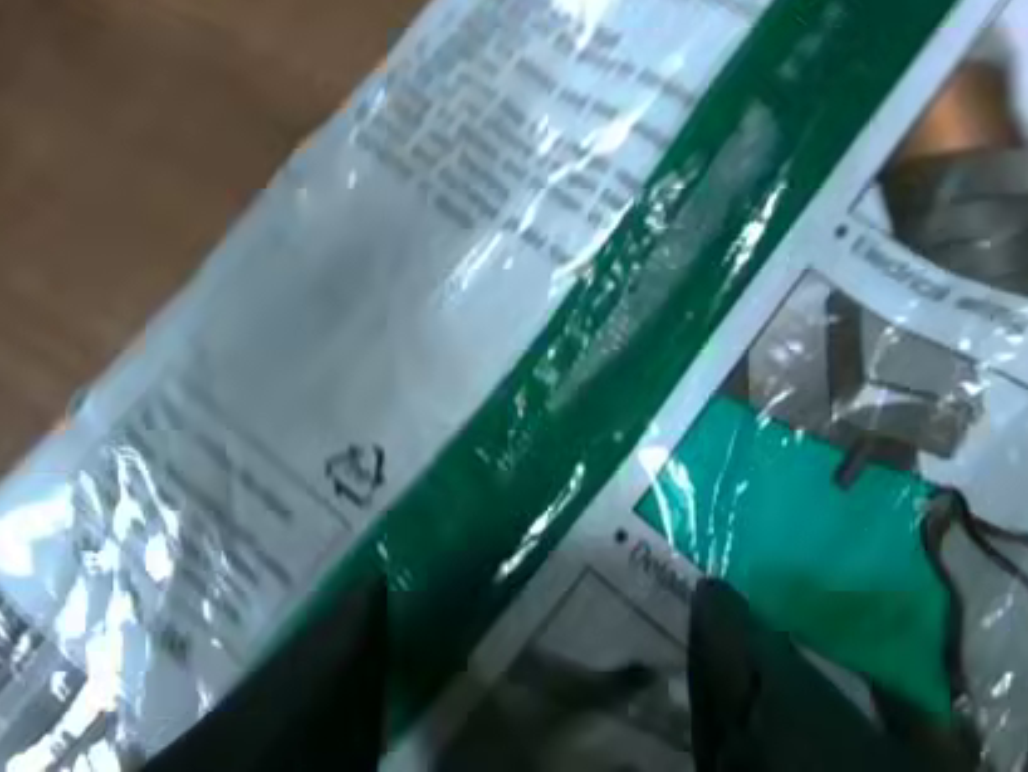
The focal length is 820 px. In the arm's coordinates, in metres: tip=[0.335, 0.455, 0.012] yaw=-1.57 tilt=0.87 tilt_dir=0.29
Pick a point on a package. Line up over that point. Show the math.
Package: pixel (785, 277)
Where the gripper would land: (547, 617)
Offset right in the picture ≈ 0.031 m
Offset up in the picture ≈ 0.040 m
Picture right, in the arm's axes = (cos(yaw), sin(yaw)) = (cos(-1.57), sin(-1.57)) = (0.001, -1.000)
Picture up, in the arm's axes = (-sin(yaw), cos(yaw)) = (1.000, 0.001)
Move = offset right * picture right + offset up * picture up = 0.031 * (0.001, -1.000) + 0.040 * (1.000, 0.001) = (0.040, -0.031) m
New position = tip + move = (0.335, 0.455) + (0.040, -0.031) = (0.375, 0.424) m
Length of the move = sqrt(0.040^2 + (-0.031)^2) = 0.051 m
Lined up already (within 0.02 m)? 0.051 >= 0.02, so no
